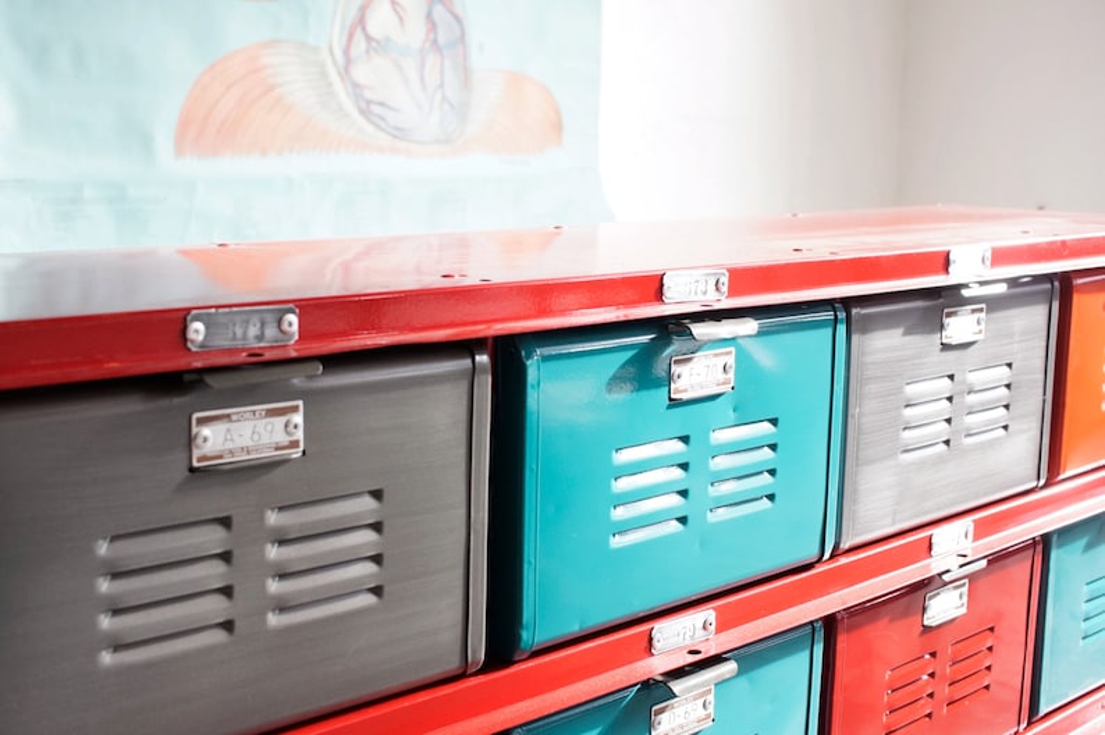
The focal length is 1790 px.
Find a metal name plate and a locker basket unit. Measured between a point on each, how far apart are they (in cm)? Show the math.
Metal name plate: at (247, 433), depth ≈ 98.2 cm
Locker basket unit: at (658, 465), depth ≈ 117.8 cm
Difference in the image plane ≈ 23.9 cm
Depth difference = 117.8 − 98.2 = 19.6 cm
Total distance = √(difference in the image plane² + depth difference²) = √(23.9² + 19.6²) = 30.9 cm
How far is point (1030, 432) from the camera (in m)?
1.495
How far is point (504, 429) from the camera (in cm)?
111.2
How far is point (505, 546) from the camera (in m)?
1.125
